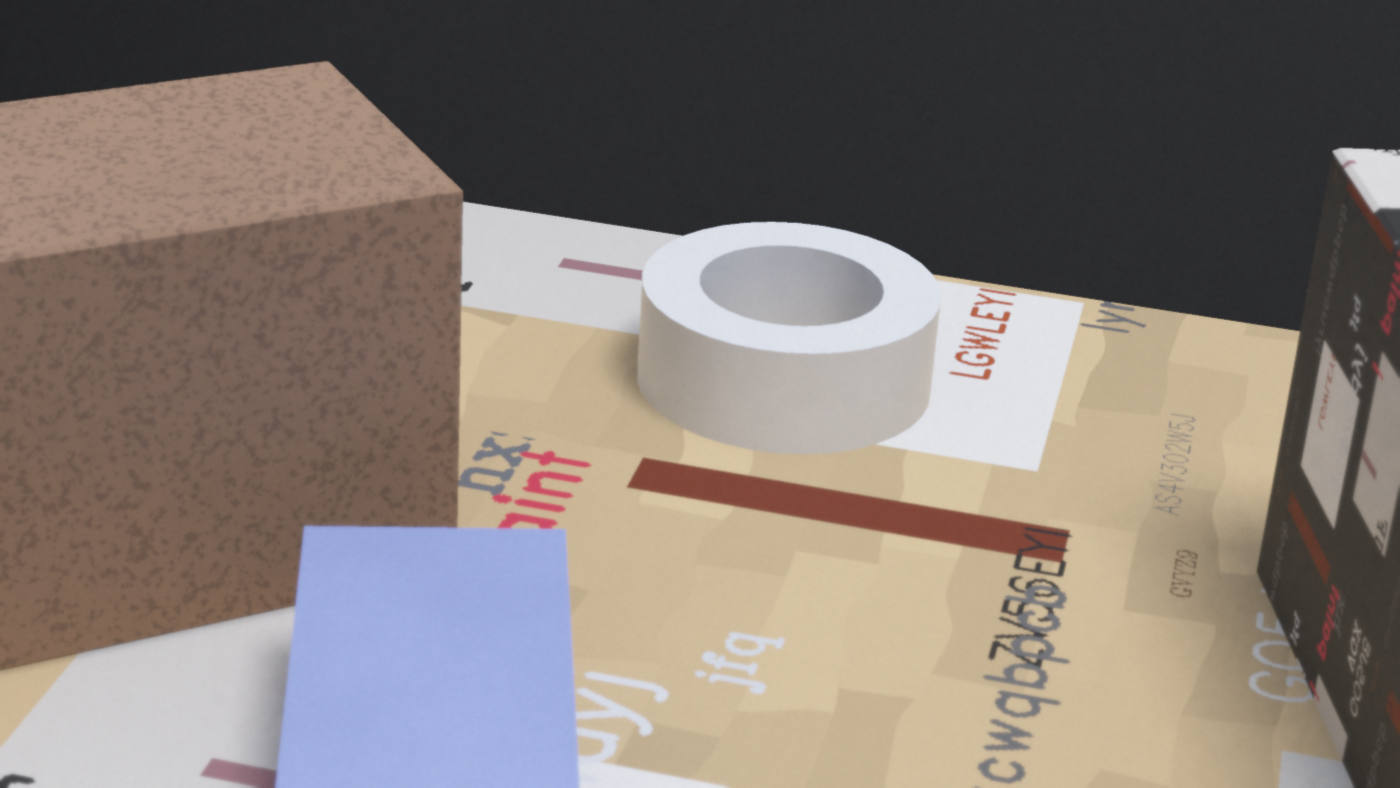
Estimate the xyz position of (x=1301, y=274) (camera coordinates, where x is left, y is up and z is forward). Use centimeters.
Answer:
(-16.2, 3.2, 72.6)

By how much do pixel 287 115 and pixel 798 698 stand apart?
0.115 metres

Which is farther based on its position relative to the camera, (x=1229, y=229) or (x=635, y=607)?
(x=1229, y=229)

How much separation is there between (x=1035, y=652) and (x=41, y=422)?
0.486ft

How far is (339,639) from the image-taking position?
35.1 centimetres

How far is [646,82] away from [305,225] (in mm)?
383

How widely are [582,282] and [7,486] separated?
158mm

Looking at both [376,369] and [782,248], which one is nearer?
[376,369]

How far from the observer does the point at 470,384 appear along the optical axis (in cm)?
46.5

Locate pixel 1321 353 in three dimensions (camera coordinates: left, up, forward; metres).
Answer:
(-0.091, 0.006, 0.392)

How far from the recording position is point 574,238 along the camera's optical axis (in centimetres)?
52.0

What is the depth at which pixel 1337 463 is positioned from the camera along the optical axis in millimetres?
384

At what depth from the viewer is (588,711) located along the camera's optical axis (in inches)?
14.98

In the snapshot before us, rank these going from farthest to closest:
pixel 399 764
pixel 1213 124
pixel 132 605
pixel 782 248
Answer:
pixel 1213 124 → pixel 782 248 → pixel 132 605 → pixel 399 764

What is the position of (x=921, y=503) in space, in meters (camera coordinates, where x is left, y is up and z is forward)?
(-0.036, -0.018, 0.438)

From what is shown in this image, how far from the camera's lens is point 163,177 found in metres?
0.377

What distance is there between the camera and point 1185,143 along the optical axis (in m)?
0.717

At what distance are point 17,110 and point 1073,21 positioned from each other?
37.6cm

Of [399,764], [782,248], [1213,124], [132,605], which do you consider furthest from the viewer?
[1213,124]

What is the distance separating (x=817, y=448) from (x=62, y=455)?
13.4 cm

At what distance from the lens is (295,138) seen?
1.286ft

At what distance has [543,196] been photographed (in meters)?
0.770
